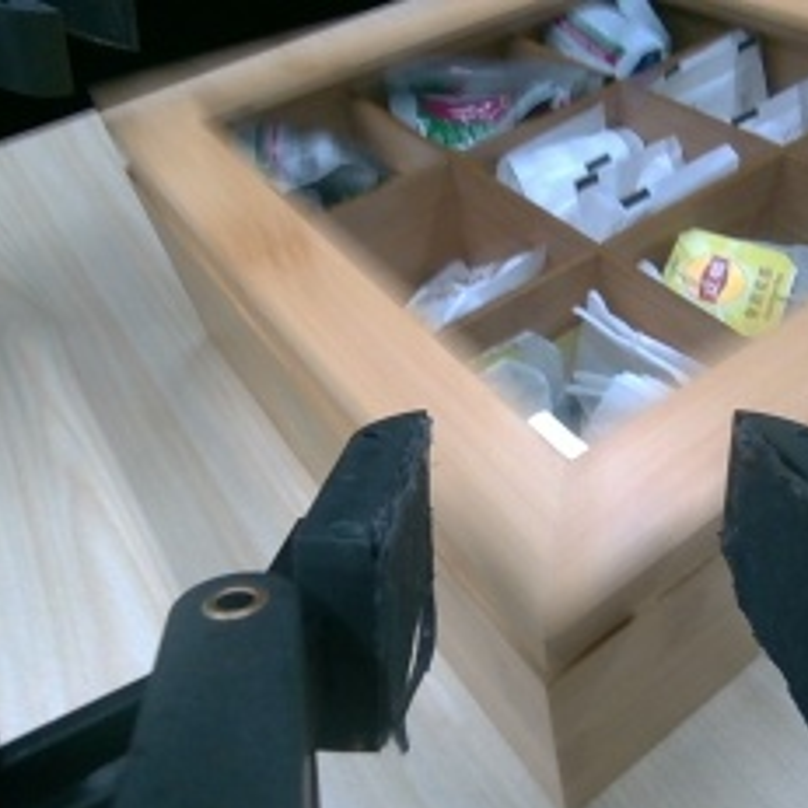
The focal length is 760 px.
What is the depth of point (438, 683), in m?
0.20
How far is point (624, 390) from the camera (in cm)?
17.1
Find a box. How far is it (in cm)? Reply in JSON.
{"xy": [592, 641], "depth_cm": 11.9}
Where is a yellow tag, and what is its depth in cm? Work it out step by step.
Position in the image: (729, 274)
Opposite edges: (668, 261), (784, 300)
Size in the image = sqrt((784 - 668)^2 + (300 - 261)^2) = 122 px
Real size ≈ 3.1 cm
Depth = focal length * real size / size in the image = 760 * 3.1 / 122 = 19.3 cm
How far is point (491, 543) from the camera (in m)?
0.12
